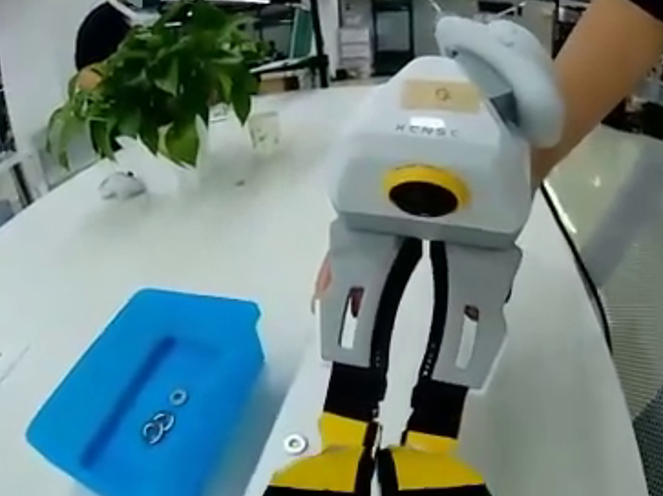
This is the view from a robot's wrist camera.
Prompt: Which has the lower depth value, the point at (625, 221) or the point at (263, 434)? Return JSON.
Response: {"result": "point at (263, 434)"}

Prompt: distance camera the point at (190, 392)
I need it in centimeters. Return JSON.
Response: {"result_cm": 26.5}

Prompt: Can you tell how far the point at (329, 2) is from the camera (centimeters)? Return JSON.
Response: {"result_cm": 549.8}

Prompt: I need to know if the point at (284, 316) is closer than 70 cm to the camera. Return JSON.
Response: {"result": true}

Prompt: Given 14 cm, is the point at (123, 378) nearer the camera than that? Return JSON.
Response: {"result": false}

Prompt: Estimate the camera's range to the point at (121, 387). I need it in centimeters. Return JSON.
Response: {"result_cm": 26.4}

